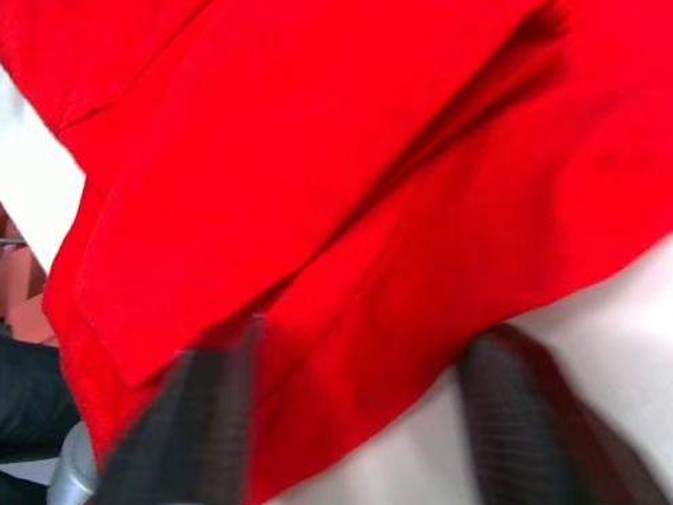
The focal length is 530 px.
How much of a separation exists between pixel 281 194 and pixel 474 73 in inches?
1.66

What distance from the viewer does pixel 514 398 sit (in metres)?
0.07

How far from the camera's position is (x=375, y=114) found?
3.92 inches

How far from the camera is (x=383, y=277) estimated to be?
3.85 inches

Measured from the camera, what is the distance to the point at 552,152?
8.4cm

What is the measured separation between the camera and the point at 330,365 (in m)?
0.10

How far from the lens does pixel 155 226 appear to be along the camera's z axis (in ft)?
0.38

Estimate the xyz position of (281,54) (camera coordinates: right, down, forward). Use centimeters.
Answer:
(-1.2, -4.1, 11.3)

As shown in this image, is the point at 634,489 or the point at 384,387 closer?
the point at 634,489

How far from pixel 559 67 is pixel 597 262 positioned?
0.108ft

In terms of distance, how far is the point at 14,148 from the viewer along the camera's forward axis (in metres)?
0.20

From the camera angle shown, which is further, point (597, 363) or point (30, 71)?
point (30, 71)

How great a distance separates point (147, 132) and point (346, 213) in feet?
0.18

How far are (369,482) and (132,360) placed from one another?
5.5 cm

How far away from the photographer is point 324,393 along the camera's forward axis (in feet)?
0.33

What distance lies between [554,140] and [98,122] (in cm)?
11.4

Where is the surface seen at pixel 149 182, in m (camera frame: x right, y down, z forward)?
(-0.042, -0.016, 0.119)

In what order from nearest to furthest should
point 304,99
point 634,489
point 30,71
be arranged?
point 634,489
point 304,99
point 30,71

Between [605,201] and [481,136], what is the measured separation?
2.3cm

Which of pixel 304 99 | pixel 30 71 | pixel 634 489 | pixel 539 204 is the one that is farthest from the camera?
pixel 30 71

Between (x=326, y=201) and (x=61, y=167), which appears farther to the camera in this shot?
(x=61, y=167)

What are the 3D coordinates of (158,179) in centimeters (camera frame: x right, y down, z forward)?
(-4.0, -1.6, 11.8)

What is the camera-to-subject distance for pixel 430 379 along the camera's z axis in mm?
91
